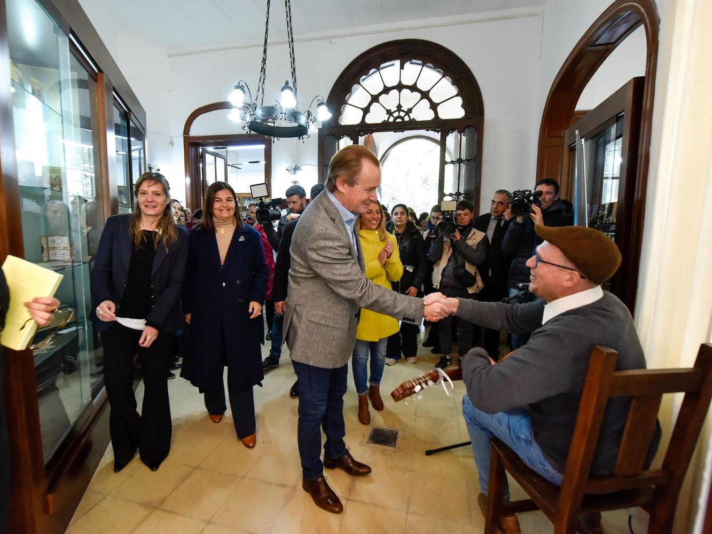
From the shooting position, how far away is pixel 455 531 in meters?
1.51

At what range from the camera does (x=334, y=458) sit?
1.83 m

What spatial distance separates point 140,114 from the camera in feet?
10.5

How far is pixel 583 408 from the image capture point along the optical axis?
3.18 ft

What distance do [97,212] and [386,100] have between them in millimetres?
4560

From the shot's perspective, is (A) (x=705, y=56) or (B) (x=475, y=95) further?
(B) (x=475, y=95)

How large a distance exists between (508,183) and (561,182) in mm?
1159

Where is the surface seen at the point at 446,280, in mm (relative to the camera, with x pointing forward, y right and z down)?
(3166, 759, 110)

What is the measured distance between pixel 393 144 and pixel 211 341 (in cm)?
945

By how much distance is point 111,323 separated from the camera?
1684 mm

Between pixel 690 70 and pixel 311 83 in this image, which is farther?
pixel 311 83

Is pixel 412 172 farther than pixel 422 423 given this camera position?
Yes

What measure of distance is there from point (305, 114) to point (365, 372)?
10.9 ft

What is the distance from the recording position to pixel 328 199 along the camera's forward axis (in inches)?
57.2

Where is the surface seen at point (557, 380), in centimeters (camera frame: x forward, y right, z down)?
(105, 56, 32)

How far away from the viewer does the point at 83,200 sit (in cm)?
210

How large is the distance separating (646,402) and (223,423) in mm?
2114

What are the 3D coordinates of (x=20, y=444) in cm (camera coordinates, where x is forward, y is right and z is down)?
(117, -108, 57)

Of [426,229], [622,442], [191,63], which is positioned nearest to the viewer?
[622,442]

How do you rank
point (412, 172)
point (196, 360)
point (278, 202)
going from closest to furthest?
1. point (196, 360)
2. point (278, 202)
3. point (412, 172)

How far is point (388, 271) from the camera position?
229 centimetres

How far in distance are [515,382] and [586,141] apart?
7.41 ft

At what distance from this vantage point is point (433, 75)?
5.49 metres
